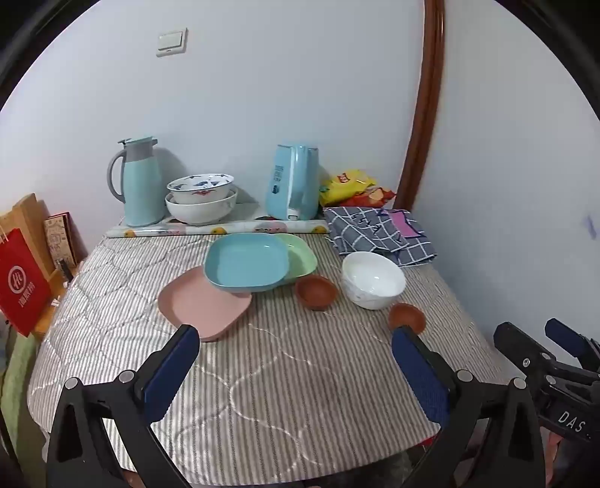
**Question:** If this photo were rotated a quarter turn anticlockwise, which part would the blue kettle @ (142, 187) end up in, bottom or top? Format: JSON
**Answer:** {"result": "bottom"}

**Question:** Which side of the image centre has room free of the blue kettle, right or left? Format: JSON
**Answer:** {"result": "right"}

